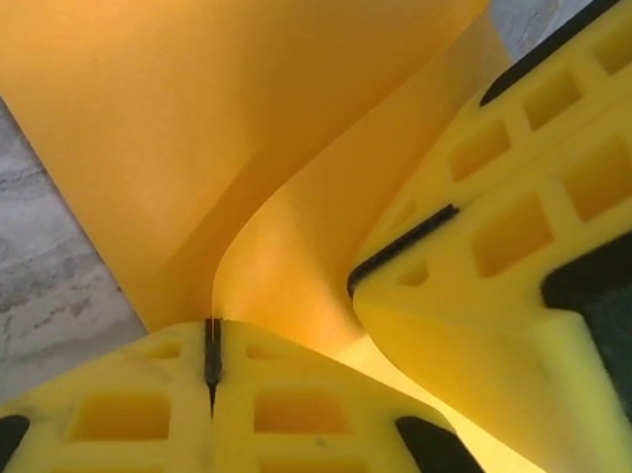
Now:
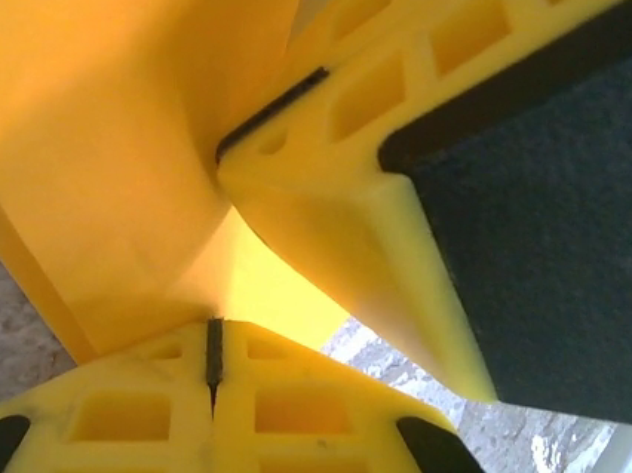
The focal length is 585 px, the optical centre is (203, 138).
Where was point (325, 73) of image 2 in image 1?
moved
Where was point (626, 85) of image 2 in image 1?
out of view
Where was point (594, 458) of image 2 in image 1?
out of view
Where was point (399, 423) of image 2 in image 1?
on the gripper
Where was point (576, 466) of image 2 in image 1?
out of view
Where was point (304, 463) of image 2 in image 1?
on the gripper
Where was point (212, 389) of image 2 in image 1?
on the gripper
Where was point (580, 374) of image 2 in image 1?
out of view
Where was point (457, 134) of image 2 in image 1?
on the gripper
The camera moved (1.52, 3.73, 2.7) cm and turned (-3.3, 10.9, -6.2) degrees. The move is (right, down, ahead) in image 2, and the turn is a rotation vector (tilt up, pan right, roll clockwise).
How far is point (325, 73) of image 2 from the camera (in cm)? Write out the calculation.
In image 1: it moved, so can't triangulate
Depth by eye ≈ 7.0 cm
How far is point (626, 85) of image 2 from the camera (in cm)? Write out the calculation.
In image 1: out of view, so can't triangulate
Depth by eye ≈ 3.6 cm
